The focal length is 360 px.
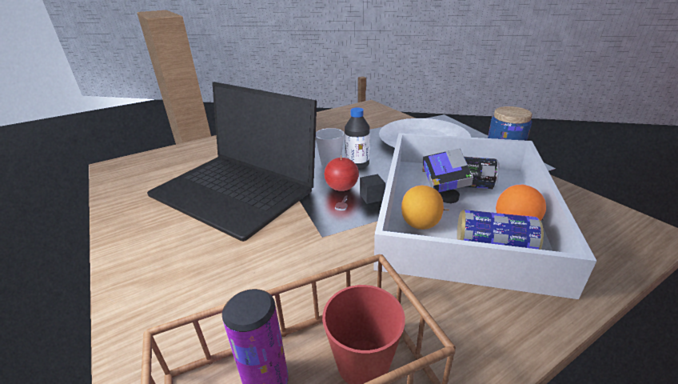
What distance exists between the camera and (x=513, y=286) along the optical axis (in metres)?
0.531

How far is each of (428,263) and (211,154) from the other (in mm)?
681

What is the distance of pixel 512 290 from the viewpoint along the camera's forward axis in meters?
0.536

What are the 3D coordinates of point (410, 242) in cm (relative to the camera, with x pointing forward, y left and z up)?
(53.3, -10.7, -7.6)

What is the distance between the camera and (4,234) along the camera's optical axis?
7.128ft

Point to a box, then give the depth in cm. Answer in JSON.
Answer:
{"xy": [447, 170], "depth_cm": 70.7}

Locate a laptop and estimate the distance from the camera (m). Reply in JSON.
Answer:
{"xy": [249, 162], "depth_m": 0.873}

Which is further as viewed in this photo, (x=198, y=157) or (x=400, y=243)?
(x=198, y=157)

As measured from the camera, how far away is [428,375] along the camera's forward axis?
419mm

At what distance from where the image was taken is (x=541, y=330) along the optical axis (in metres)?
0.476

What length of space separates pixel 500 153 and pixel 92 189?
0.958 meters

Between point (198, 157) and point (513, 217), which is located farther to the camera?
point (198, 157)

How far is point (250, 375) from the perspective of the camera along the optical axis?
37.5cm

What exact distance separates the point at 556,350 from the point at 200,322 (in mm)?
476

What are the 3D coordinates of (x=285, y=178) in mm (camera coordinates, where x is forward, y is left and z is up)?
(822, 125, 31)

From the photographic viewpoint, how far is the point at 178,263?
1.996 ft

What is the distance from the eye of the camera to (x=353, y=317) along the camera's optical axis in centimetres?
45.0

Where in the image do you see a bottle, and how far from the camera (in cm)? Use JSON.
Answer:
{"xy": [357, 138], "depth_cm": 83.6}

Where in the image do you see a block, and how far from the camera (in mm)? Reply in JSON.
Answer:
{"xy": [372, 188], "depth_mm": 728}

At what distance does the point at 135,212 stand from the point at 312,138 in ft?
1.321

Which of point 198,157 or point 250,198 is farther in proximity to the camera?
point 198,157
